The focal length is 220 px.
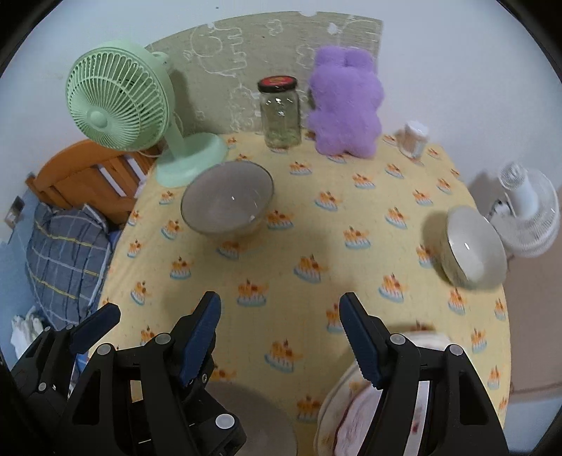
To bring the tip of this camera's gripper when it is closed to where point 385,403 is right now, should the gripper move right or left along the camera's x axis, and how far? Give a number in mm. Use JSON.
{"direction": "right", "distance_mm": 31}

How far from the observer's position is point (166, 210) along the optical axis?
1.165 ft

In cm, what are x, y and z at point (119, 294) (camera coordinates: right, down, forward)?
(-26.2, 8.9, 27.6)

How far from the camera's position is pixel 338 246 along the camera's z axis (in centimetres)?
29.1

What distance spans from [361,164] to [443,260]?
0.232 metres

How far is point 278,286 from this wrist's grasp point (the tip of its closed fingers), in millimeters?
143

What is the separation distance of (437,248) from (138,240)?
1.646 feet

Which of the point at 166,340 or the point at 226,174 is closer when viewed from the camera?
the point at 166,340

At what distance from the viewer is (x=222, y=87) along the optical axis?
14.49 inches

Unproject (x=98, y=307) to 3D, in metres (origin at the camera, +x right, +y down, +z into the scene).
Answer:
(-0.318, 0.119, 0.269)

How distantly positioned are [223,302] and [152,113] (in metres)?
0.278

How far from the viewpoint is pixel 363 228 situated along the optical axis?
302 mm

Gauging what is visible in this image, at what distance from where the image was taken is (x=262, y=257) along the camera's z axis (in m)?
0.293

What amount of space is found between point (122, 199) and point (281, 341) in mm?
801

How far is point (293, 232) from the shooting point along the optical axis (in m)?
0.309

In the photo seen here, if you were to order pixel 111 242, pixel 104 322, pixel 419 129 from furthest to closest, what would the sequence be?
pixel 111 242 → pixel 419 129 → pixel 104 322

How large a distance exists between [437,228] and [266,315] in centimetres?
30.1

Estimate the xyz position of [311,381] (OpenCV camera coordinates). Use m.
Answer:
(0.037, 0.161, 0.206)

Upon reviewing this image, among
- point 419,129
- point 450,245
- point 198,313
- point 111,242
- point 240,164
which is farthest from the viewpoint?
point 111,242

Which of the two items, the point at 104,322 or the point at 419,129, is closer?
the point at 104,322

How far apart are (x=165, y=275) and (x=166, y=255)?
35 millimetres

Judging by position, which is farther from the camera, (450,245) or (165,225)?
(165,225)

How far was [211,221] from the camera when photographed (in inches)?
11.47

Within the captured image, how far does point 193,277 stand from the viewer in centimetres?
28.6

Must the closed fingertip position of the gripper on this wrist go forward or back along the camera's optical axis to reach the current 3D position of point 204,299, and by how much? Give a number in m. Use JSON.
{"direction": "back", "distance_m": 0.023}

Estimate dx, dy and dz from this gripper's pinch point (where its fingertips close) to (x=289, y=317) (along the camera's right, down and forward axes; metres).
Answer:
(0.011, 0.057, 0.119)

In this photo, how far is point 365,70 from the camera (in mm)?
274
